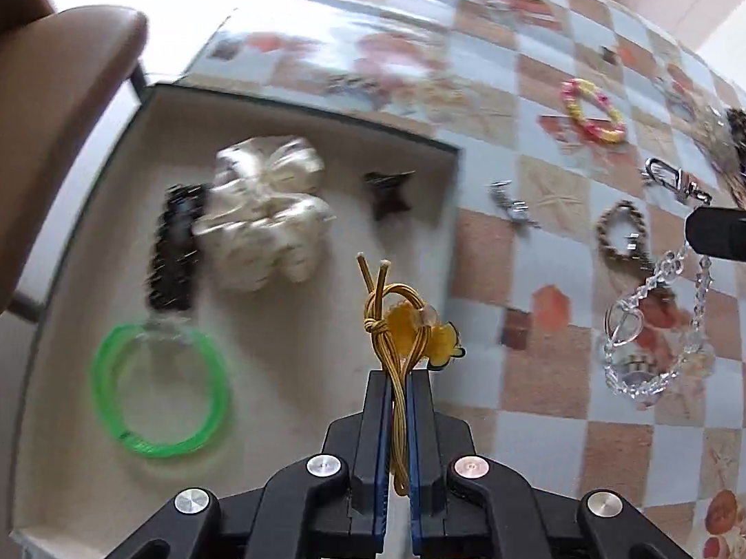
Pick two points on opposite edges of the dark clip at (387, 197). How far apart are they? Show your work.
Physical size: about 2.6 cm
Opposite edges: (387, 173), (388, 216)
Apparent size = sqrt((388 - 387)^2 + (216 - 173)^2) = 43 px
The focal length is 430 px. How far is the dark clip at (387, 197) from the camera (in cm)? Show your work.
Distance = focal length * physical size / apparent size = 430 * 2.6 / 43 = 26.0 cm
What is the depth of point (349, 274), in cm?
24.4
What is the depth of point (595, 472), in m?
0.24
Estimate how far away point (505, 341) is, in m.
0.26
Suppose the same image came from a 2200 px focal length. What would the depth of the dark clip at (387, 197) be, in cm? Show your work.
Distance = focal length * physical size / apparent size = 2200 * 2.6 / 43 = 133.0 cm
